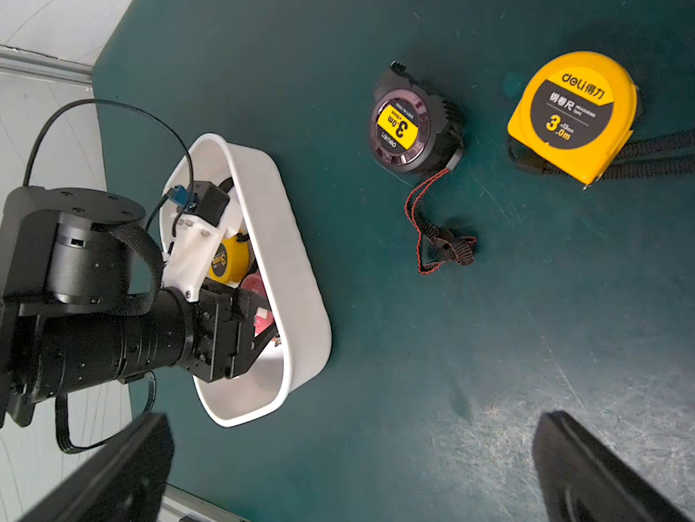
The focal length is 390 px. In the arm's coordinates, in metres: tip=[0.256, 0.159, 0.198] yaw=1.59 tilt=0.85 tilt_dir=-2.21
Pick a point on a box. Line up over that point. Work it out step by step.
Box: at (292, 263)
Going straight down, the gripper lands at: (555, 312)
Gap right in the picture ≈ -0.207 m
Gap up in the picture ≈ 0.015 m
Picture right, in the arm's axes = (cos(yaw), sin(yaw)) = (cos(1.59), sin(1.59)) = (-0.019, 1.000)
Picture up, in the arm's axes = (-sin(yaw), cos(yaw)) = (-1.000, -0.019)
Move = gap right * picture right + gap up * picture up = -0.207 * (-0.019, 1.000) + 0.015 * (-1.000, -0.019) = (-0.011, -0.207) m
Goal = tip + move = (0.256, 0.159) + (-0.011, -0.207) = (0.245, -0.048) m
Length of the move = sqrt((-0.011)^2 + (-0.207)^2) = 0.207 m
Already lined up (within 0.02 m)? 0.207 >= 0.02, so no
